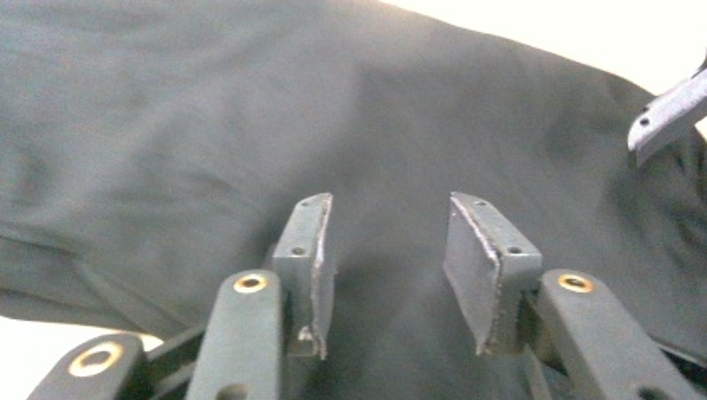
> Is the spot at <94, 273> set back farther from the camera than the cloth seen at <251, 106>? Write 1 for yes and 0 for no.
0
